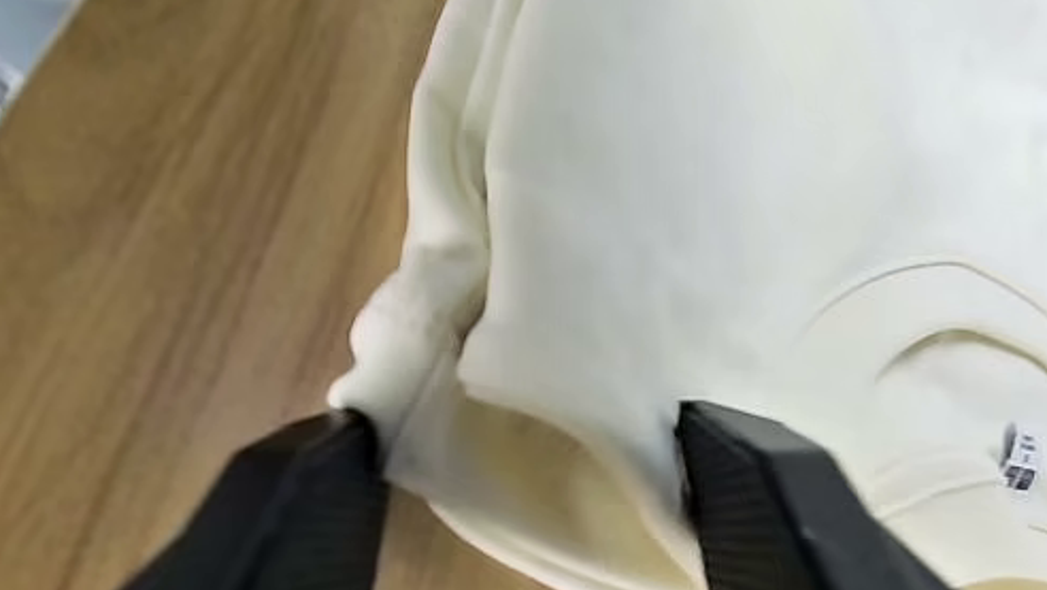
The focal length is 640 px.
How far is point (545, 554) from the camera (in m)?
0.098
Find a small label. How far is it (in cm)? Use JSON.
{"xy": [1022, 461], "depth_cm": 15.0}
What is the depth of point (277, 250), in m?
0.109
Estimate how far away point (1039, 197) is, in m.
0.187
